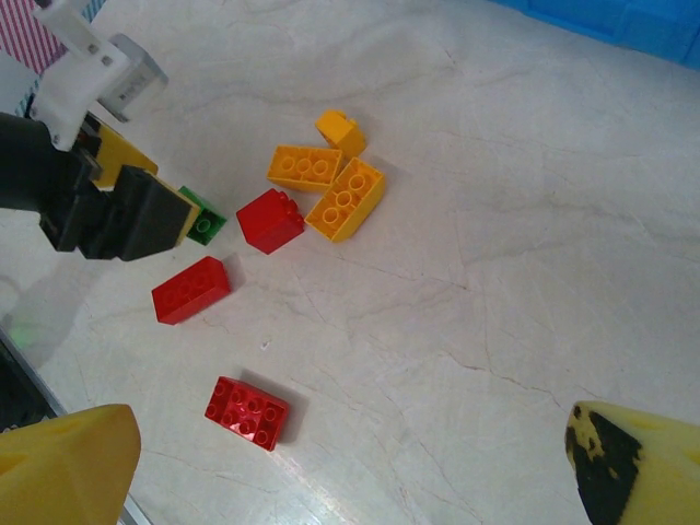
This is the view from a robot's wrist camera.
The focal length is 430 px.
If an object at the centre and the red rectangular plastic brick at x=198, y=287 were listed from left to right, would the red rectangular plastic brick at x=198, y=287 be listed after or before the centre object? before
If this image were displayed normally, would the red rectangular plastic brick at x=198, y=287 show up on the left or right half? left
